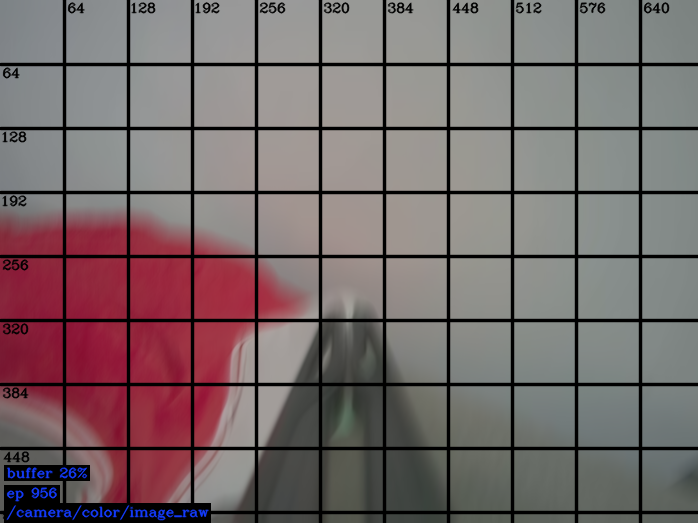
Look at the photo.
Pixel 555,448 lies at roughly 297mm from the camera.
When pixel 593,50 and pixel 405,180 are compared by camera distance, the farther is pixel 405,180.
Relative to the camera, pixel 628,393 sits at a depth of 394mm.
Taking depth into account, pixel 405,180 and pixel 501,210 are 93mm apart.
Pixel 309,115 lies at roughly 348mm from the camera.
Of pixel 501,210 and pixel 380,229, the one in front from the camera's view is pixel 501,210.
